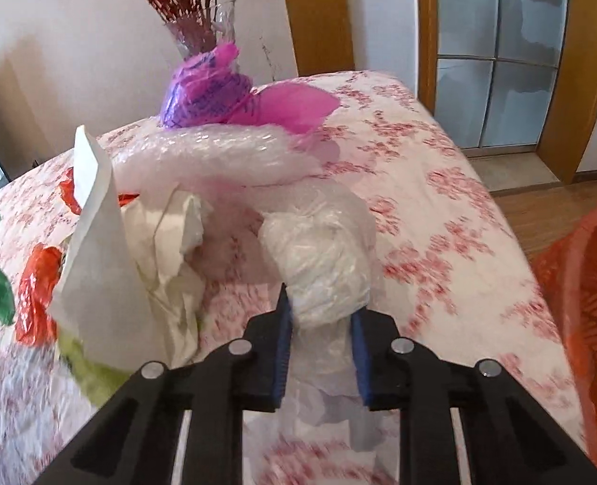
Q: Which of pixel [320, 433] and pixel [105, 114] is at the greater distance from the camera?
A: Pixel [105, 114]
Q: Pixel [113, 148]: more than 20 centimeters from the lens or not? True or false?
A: True
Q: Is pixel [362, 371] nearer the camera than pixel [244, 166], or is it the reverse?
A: Pixel [362, 371]
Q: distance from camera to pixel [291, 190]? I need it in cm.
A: 14.5 centimeters
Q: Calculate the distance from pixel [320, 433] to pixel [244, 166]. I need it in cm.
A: 12.8 centimeters
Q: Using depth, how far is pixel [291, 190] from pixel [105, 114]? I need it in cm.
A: 100.5 centimeters
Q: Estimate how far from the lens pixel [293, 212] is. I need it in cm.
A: 13.6 centimeters
